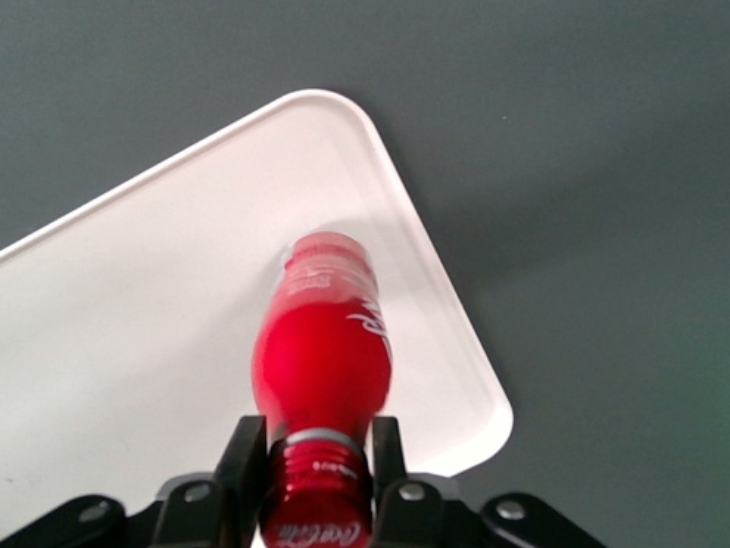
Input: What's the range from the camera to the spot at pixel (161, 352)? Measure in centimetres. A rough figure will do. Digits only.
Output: 32
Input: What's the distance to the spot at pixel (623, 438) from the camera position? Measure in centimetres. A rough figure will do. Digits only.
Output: 37
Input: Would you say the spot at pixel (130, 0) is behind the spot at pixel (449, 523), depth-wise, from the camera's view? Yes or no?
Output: yes
